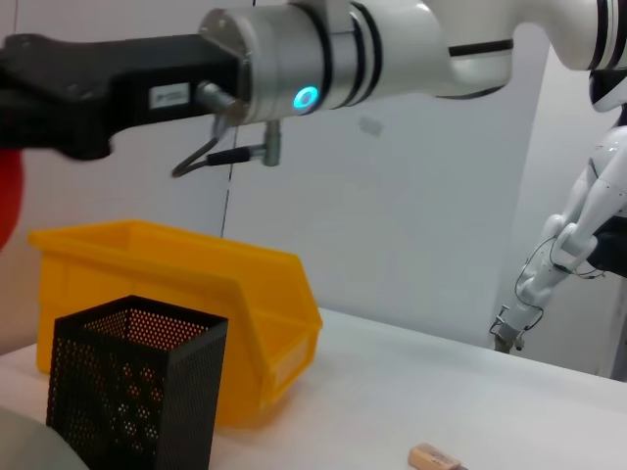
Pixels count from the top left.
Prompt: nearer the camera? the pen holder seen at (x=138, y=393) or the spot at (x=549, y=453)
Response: pen holder seen at (x=138, y=393)

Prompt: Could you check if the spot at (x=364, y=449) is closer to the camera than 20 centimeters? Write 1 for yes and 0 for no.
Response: 0

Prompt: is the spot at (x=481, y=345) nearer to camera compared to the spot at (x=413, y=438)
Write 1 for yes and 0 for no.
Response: 0

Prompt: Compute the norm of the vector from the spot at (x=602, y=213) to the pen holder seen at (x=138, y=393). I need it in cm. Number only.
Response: 170.7

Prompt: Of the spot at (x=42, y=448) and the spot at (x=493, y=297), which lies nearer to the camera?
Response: spot at (x=42, y=448)

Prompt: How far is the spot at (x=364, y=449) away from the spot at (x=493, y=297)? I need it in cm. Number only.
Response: 39.6

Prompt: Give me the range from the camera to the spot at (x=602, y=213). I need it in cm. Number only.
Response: 173.1

